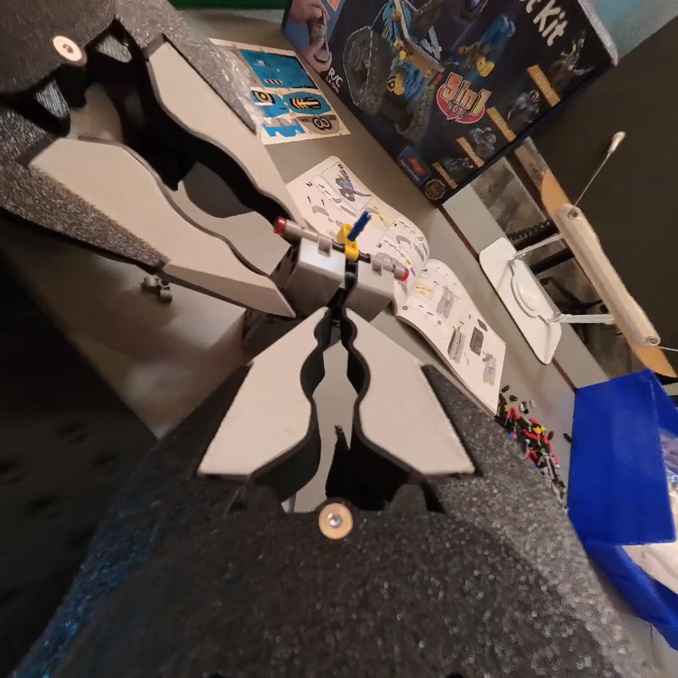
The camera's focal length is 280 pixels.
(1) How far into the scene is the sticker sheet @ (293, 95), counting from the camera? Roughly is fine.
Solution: 35 cm
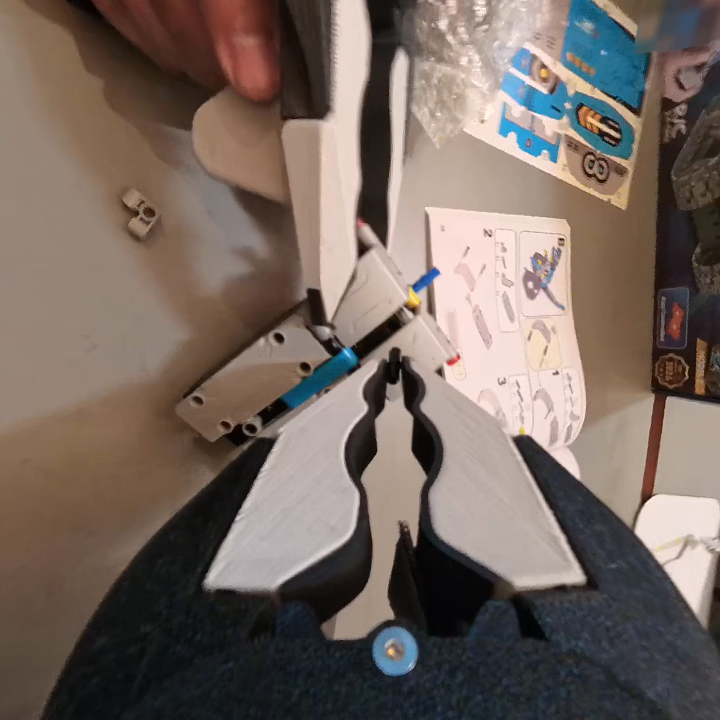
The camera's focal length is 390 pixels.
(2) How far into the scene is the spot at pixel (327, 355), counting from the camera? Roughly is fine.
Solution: 16 cm
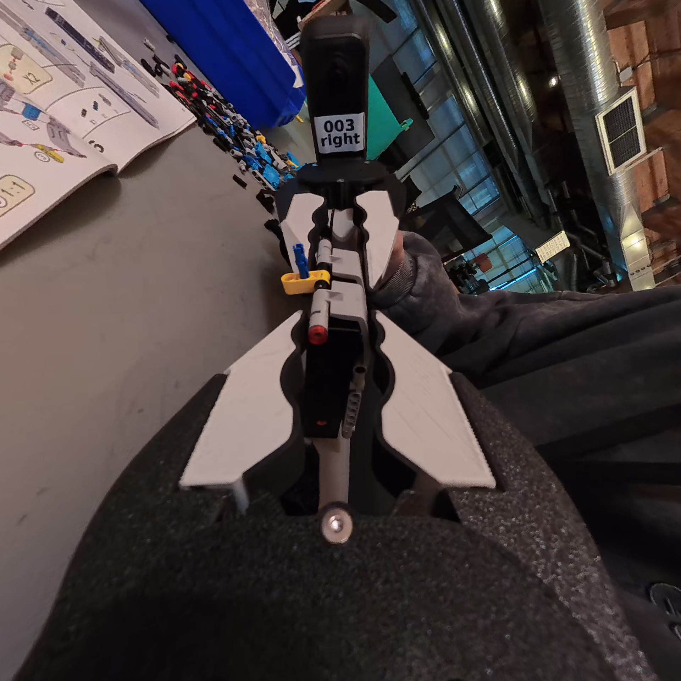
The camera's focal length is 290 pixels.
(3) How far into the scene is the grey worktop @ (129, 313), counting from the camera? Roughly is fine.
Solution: 15 cm
